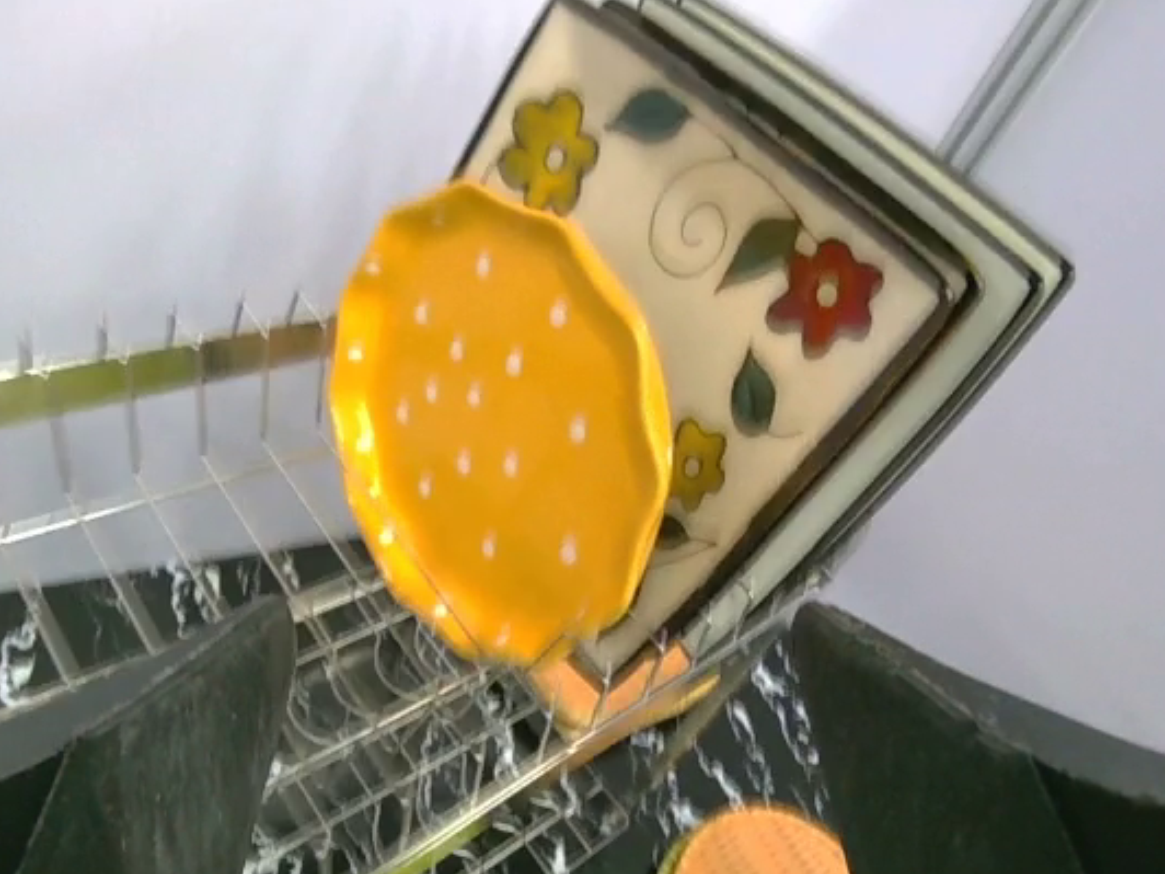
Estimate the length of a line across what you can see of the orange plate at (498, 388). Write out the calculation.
Actual size ≈ 18.9 cm
Edges: (455, 185), (547, 656)
Size in pixels = √((547 - 455)² + (656 - 185)²) = 480 px
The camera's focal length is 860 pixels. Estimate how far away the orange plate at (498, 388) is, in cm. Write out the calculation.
Depth = focal length × actual size / size in pixels = 860 × 18.9 / 480 = 33.9 cm
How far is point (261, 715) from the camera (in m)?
0.126
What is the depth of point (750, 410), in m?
0.316
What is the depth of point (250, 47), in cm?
44.2
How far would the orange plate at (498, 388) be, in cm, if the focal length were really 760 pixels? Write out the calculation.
Depth = focal length × actual size / size in pixels = 760 × 18.9 / 480 = 29.9 cm
